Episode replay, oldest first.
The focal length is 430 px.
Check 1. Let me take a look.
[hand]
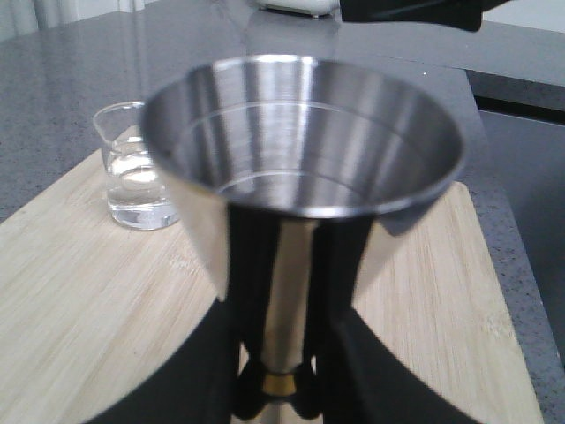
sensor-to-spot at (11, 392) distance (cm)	16.5
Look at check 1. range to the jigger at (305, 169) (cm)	11.5
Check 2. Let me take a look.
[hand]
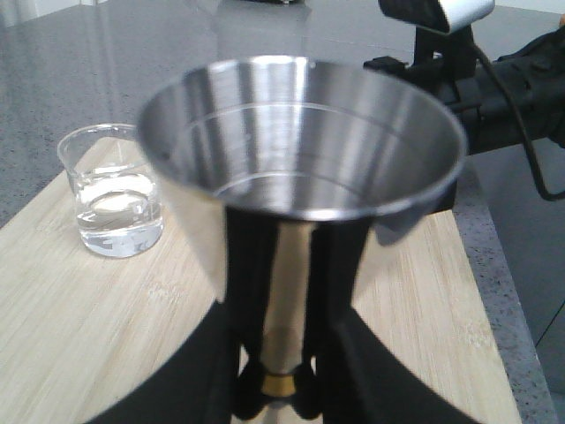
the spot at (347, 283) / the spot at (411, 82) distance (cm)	21.9
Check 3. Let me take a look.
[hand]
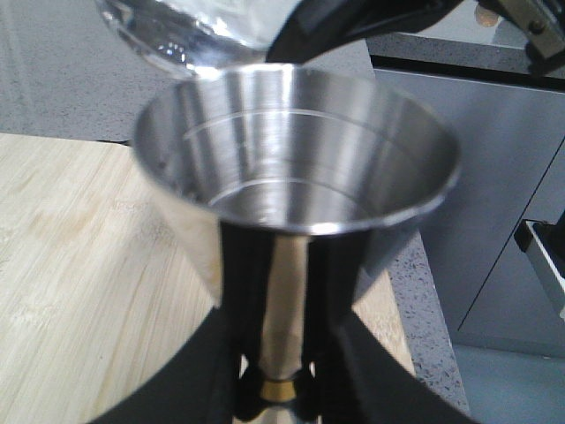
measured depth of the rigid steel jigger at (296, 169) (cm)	11.4
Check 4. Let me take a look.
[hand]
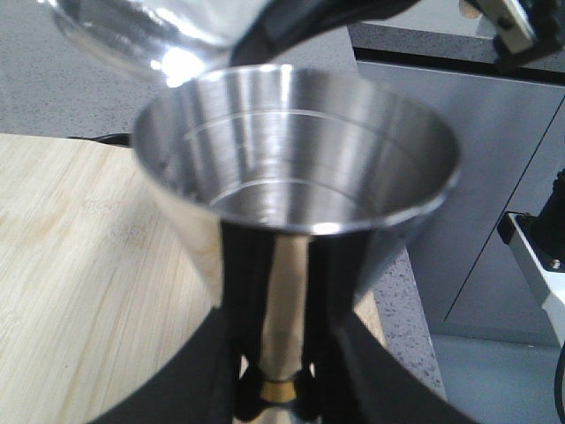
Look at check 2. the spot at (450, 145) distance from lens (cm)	8.9
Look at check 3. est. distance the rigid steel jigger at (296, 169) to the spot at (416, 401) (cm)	6.3
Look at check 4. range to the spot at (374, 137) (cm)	11.0
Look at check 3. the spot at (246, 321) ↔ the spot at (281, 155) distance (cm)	4.9
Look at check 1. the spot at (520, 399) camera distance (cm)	18.5
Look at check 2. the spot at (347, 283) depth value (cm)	7.4
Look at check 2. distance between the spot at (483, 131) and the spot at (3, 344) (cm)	27.7
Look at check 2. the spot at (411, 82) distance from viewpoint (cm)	26.5
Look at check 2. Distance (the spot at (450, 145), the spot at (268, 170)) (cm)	4.8
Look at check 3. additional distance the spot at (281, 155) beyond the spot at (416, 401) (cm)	4.7
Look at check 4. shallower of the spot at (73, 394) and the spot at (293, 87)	spot at (293, 87)
